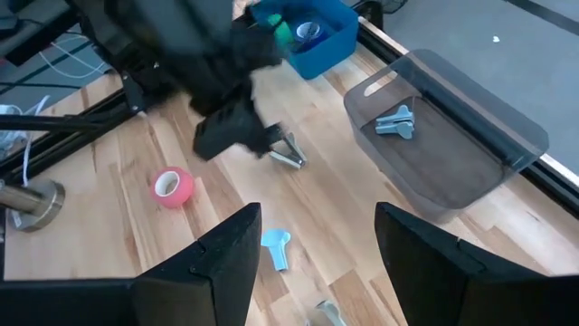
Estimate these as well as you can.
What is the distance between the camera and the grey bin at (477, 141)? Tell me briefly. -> It's about 39.3 centimetres away.
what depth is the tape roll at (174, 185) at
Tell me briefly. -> Approximately 47.7 centimetres.
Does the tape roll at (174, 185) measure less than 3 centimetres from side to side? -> No
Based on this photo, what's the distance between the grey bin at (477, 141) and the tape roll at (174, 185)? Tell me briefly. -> Approximately 45.3 centimetres.
